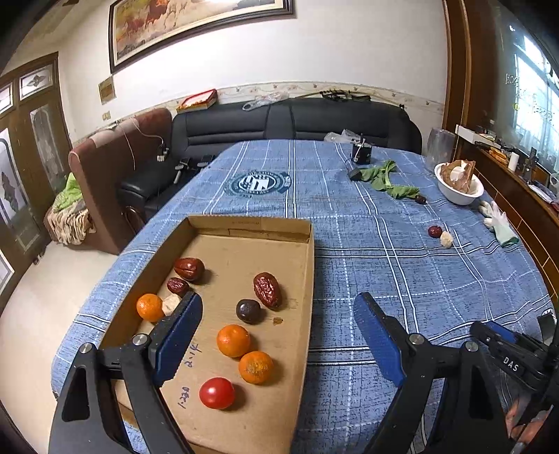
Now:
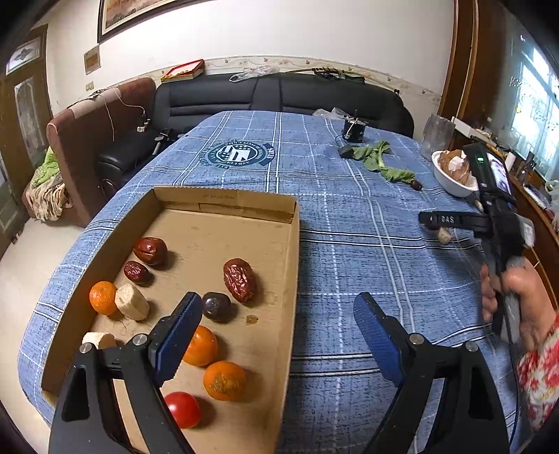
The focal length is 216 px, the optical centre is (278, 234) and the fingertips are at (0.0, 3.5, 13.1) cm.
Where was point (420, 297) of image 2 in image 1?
[423, 298]
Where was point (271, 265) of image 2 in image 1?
[292, 277]
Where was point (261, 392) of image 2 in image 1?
[284, 378]
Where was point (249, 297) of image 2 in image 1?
[275, 302]
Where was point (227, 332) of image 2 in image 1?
[258, 331]
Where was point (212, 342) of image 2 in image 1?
[246, 337]
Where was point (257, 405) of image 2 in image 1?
[281, 388]
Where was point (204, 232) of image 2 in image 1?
[234, 252]
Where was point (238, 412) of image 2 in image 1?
[266, 394]
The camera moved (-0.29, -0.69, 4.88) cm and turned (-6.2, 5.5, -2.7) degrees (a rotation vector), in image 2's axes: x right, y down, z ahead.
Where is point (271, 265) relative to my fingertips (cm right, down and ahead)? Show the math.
Same point in image 1: (292, 277)
Lens distortion: too large to triangulate
Depth by eye ≈ 22.6 cm
Right of the camera = (x - centre x) × depth / focal length = (271 - 278) × 22.6 / 216 = -0.7 cm
Down from the camera = (y - centre y) × depth / focal length = (265 - 234) × 22.6 / 216 = 3.2 cm
Offset = (right, down, depth) - fingertips = (-0.7, 3.2, 22.6) - (0.0, 3.5, 13.1) = (-0.7, -0.3, 9.5) cm
Between the fingers? no
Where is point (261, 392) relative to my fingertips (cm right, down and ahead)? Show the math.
Same point in image 1: (284, 378)
Lens distortion: too large to triangulate
Depth by eye ≈ 13.4 cm
Right of the camera ≈ -1.4 cm
Down from the camera ≈ 12.3 cm
Offset = (right, down, depth) - fingertips = (-1.4, 12.3, 13.4) - (0.0, 3.5, 13.1) = (-1.4, 8.8, 0.3) cm
Between the fingers? no
